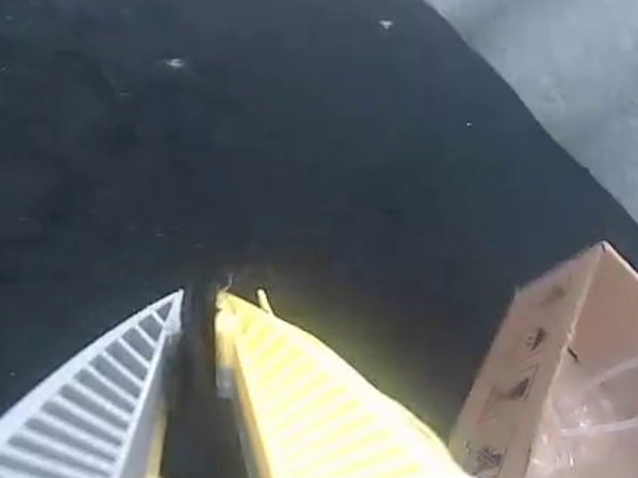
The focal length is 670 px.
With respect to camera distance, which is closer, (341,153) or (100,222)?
(100,222)

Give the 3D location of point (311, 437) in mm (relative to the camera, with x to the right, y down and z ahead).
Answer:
(-1, 28, 95)

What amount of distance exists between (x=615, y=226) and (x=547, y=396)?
237 millimetres

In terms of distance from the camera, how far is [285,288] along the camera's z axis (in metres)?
0.252

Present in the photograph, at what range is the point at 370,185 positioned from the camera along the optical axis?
31.2cm

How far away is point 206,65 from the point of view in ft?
0.942

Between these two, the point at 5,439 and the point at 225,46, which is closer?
the point at 5,439

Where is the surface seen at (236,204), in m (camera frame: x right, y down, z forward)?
(-0.032, -0.013, 0.258)

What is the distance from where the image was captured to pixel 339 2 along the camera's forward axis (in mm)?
380

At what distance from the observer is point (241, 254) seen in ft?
0.810

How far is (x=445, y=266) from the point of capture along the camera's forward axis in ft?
1.030

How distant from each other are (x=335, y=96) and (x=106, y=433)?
26.2 cm

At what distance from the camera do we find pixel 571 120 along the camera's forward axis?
1.629 feet

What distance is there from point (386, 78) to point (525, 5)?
17.0 centimetres

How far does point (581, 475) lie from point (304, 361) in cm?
22.3

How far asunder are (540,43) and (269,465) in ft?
1.501

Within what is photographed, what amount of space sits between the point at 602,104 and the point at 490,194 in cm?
17.1

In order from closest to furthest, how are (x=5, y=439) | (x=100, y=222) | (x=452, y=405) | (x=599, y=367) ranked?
(x=5, y=439), (x=100, y=222), (x=452, y=405), (x=599, y=367)

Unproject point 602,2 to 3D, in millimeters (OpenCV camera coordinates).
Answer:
(190, -160, 459)

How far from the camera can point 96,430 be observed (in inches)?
3.62

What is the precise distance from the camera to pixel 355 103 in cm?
33.9

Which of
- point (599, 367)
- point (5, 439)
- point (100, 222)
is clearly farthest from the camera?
point (599, 367)
